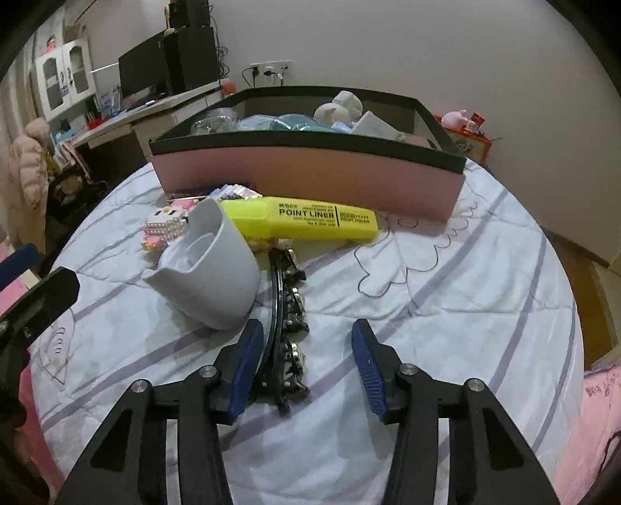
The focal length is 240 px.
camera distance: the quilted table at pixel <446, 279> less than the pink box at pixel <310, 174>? yes
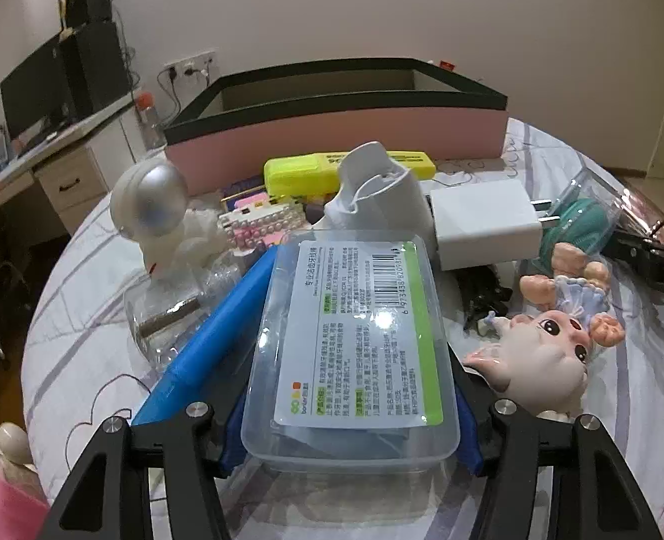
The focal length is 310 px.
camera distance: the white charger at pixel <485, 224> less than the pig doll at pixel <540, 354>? no
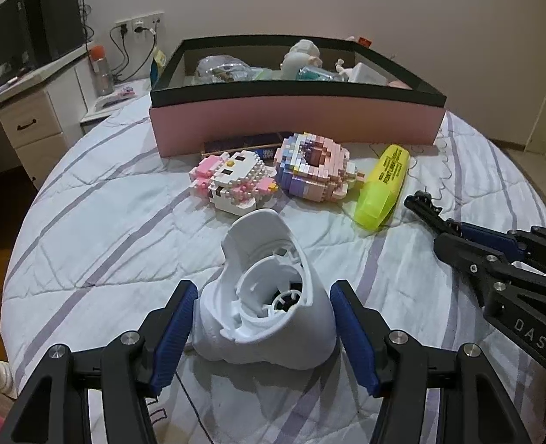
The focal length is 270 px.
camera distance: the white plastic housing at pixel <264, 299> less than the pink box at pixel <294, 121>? yes
